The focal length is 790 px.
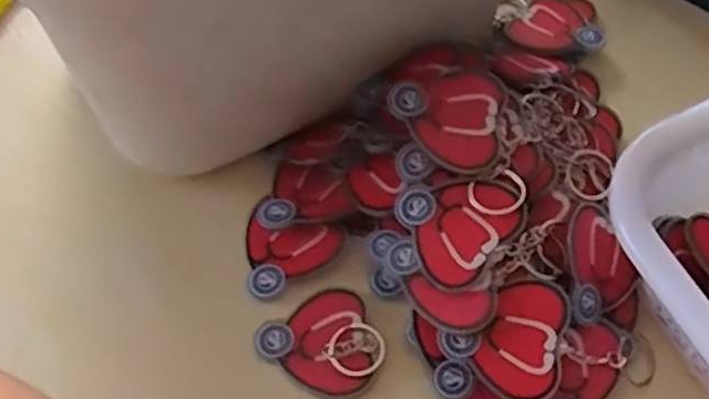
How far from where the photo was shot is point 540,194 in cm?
35.6

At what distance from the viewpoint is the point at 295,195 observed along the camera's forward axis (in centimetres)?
39.6

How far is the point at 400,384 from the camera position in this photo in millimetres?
350

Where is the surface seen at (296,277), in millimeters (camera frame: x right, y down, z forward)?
(-27, 37, 376)

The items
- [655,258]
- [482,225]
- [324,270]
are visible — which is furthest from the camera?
[324,270]

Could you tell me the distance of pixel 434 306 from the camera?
33.6 cm

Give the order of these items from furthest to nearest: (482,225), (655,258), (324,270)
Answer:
(324,270) > (482,225) > (655,258)

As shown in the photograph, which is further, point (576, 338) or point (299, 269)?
point (299, 269)

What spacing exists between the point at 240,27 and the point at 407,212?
0.345ft

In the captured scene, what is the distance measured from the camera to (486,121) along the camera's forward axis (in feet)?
1.157

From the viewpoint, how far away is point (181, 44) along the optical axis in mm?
326

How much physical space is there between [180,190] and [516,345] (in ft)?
0.611

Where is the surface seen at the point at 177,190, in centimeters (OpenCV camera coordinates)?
(-8.8, -0.4, 40.7)

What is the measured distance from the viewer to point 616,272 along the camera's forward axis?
0.351m

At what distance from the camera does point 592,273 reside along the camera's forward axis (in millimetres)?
347

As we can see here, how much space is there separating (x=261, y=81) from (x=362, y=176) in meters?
0.069

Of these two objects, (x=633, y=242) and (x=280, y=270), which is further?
(x=280, y=270)

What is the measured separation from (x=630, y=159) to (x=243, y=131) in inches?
7.17

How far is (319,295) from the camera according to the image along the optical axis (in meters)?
0.372

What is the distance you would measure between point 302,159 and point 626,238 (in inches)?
6.56

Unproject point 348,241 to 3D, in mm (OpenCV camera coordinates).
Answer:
(-3, 20, 379)

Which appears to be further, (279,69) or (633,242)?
(279,69)

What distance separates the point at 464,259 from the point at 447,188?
34mm
